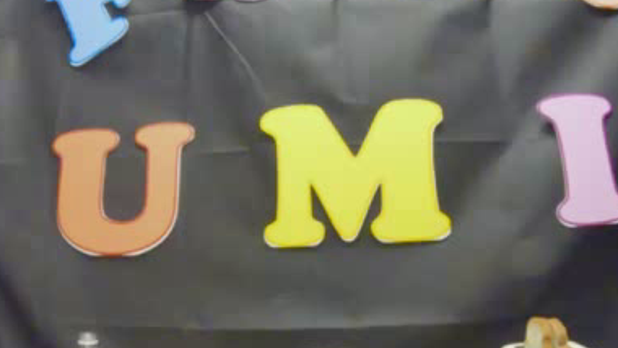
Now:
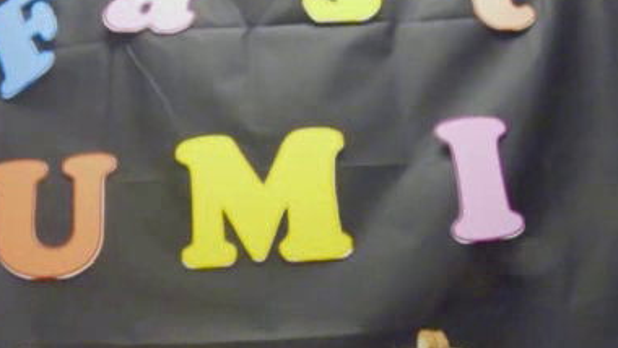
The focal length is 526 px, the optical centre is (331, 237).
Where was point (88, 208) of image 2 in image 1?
[162, 181]
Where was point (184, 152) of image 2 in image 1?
[270, 122]
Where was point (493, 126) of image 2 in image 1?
[598, 104]
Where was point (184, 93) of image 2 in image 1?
[269, 62]
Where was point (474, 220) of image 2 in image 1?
[580, 202]
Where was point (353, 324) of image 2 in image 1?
[448, 311]
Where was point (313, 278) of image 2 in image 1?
[406, 261]
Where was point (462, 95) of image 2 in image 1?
[563, 72]
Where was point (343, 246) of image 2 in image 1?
[441, 226]
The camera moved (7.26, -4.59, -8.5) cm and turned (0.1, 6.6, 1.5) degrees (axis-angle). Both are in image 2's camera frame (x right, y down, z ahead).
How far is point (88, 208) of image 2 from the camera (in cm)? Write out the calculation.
Same point in image 1: (162, 181)
Lens distortion: too large to triangulate
Estimated depth ≈ 104.2 cm
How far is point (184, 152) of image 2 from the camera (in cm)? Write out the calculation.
Same point in image 1: (270, 122)
Lens distortion: too large to triangulate
Estimated depth ≈ 106.9 cm
